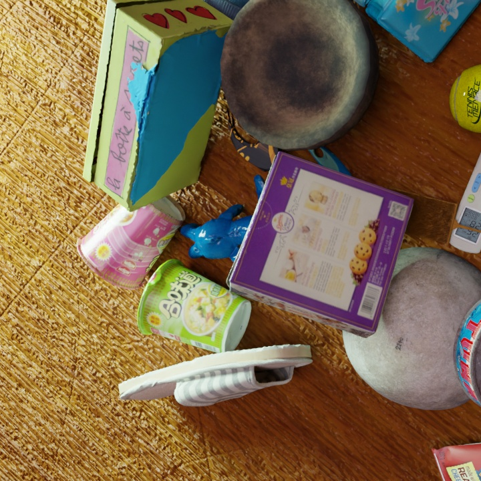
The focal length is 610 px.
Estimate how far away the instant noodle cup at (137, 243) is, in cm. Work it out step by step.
Opposite edges: (168, 197), (109, 283)
True span across the line of sight ≈ 13.0 cm
Apparent span = √((168 - 109)² + (283 - 197)²) = 104 px
Depth = focal length × true span / apparent span = 610 × 13.0 / 104 = 76.2 cm
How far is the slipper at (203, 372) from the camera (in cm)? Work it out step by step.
Opposite edges: (121, 399), (311, 352)
True span across the line of sight ≈ 23.0 cm
Apparent span = √((311 - 121)² + (399 - 352)²) = 196 px
Depth = focal length × true span / apparent span = 610 × 23.0 / 196 = 71.6 cm
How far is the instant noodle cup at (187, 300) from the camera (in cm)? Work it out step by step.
Opposite edges: (143, 291), (247, 326)
True span across the line of sight ≈ 13.2 cm
Apparent span = √((247 - 143)² + (326 - 291)²) = 110 px
Depth = focal length × true span / apparent span = 610 × 13.2 / 110 = 73.2 cm
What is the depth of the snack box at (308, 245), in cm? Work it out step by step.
Opposite edges: (251, 219), (394, 267)
True span across the line of sight ≈ 14.8 cm
Apparent span = √((394 - 251)² + (267 - 219)²) = 151 px
Depth = focal length × true span / apparent span = 610 × 14.8 / 151 = 59.8 cm
